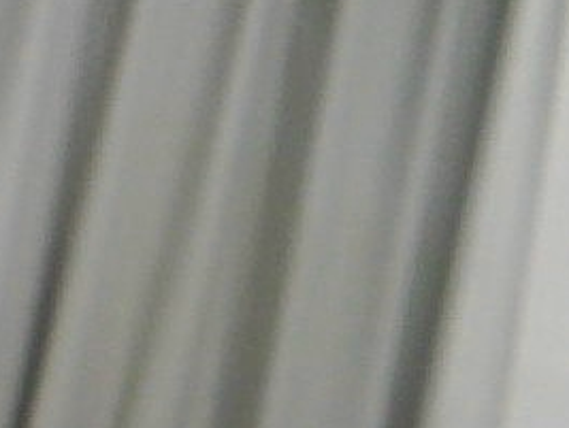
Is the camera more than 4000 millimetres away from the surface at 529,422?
no
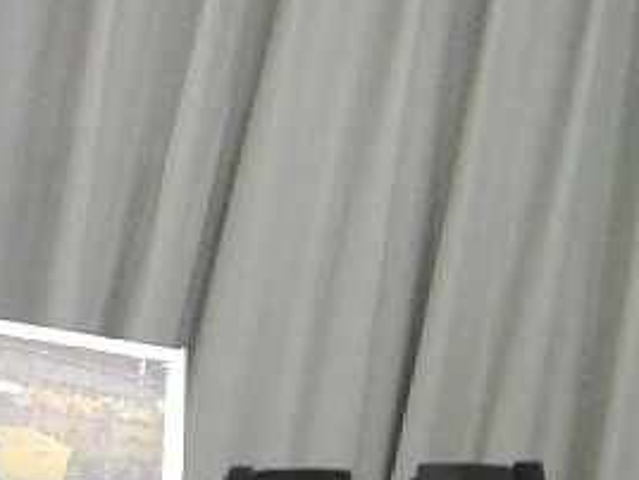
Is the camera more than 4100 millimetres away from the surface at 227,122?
no
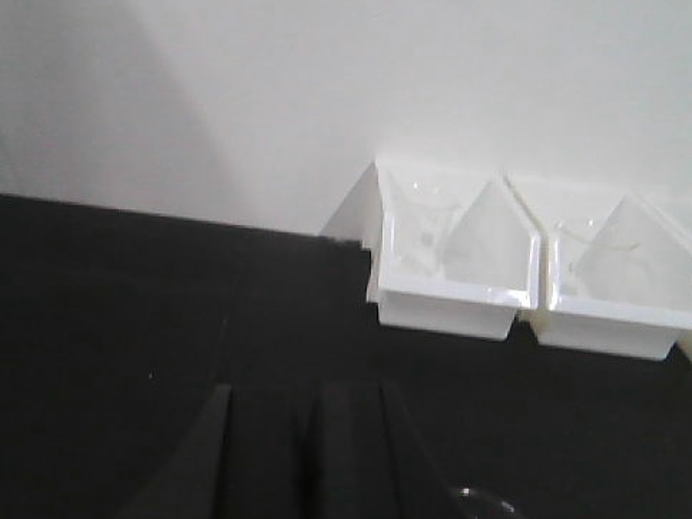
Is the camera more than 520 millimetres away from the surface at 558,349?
yes
